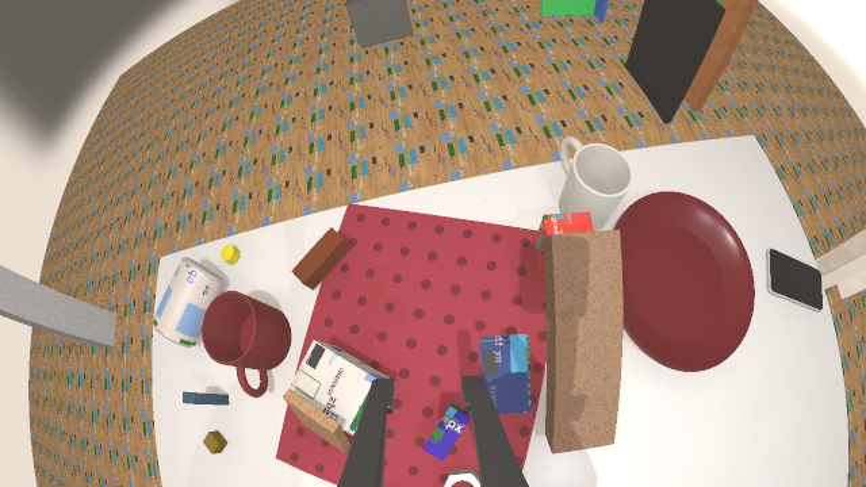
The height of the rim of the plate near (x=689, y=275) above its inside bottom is 25 mm.
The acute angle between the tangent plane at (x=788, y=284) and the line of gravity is 90 deg.
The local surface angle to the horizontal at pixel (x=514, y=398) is 0 deg.
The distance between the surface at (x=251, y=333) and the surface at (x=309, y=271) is 126 mm.
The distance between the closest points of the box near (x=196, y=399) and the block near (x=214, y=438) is 38 mm.
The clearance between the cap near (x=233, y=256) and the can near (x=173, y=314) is 24 mm.
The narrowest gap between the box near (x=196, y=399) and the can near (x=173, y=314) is 68 mm.
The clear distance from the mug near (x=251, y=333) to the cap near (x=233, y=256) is 85 mm.
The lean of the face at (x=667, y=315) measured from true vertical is 90 deg.
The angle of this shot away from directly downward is 24 deg.
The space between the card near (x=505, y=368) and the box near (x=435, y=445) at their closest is 10 mm.
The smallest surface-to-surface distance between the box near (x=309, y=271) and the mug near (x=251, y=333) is 51 mm.
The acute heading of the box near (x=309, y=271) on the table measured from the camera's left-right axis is 49 deg.
